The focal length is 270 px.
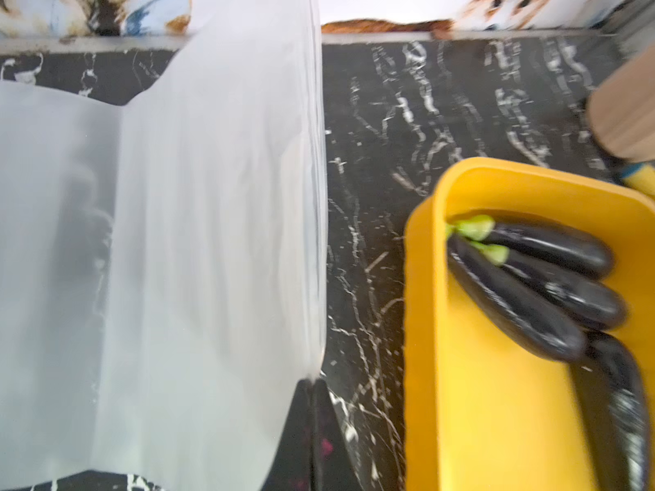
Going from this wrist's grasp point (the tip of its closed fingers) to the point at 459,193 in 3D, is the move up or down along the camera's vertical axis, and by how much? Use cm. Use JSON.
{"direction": "up", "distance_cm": 9.0}

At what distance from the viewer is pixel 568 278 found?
258 millimetres

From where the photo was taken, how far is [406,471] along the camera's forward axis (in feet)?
0.686

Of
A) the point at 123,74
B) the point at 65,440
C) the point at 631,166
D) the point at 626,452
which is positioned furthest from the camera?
the point at 631,166

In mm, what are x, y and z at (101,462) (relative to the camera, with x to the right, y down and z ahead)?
(-145, 130, 170)

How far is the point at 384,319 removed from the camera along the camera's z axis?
0.801 feet

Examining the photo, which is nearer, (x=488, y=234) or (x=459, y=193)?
(x=459, y=193)

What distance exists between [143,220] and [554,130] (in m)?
0.460

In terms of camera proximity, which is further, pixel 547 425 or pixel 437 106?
pixel 437 106

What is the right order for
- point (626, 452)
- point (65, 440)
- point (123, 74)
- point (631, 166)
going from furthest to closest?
point (631, 166), point (626, 452), point (123, 74), point (65, 440)

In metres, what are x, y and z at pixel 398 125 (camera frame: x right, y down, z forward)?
(0.072, -0.118, 0.290)

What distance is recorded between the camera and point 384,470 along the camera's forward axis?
22.1 cm

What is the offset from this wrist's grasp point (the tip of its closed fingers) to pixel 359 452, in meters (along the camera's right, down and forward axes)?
(0.029, 0.102, 0.121)

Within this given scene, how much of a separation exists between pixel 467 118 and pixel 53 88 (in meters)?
0.393

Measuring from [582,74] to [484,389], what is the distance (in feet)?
1.391

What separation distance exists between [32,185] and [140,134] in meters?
0.080

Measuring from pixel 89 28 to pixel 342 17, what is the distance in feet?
0.784

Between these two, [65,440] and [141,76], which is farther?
[141,76]

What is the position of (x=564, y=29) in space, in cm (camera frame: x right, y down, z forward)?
(35.5, -30.5, 42.8)

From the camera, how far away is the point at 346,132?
27.1 cm

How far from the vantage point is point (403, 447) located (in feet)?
0.748

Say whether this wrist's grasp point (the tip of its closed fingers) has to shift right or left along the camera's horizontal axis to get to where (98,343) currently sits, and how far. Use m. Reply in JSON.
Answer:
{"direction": "left", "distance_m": 0.152}

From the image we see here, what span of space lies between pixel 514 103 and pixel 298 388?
1.330 feet

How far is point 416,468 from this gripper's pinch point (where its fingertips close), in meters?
0.149

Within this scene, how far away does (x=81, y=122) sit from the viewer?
202mm

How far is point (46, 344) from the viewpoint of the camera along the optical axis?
172 millimetres

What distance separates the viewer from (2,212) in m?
0.177
